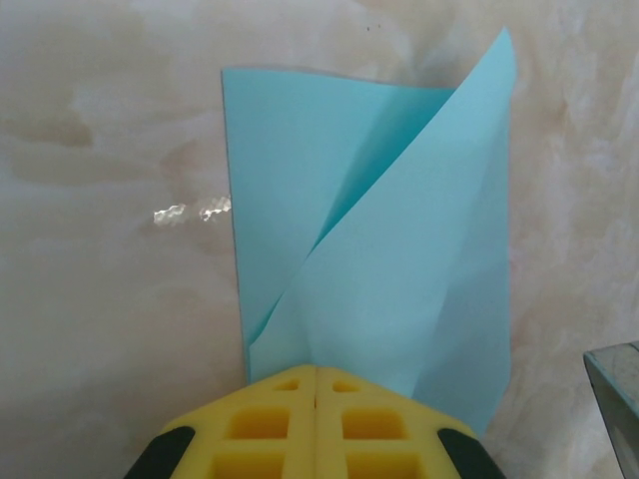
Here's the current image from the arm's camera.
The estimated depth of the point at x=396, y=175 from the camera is 4 inches.
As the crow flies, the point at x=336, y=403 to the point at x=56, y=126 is 3 inches.
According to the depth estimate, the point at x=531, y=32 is 5 inches from the camera.
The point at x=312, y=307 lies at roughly 4 inches from the camera.
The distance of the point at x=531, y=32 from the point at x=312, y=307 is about 5 inches.
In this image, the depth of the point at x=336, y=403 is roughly 3 inches.
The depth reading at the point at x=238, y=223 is 3 inches.
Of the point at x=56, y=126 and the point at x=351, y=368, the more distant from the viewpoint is the point at x=351, y=368.
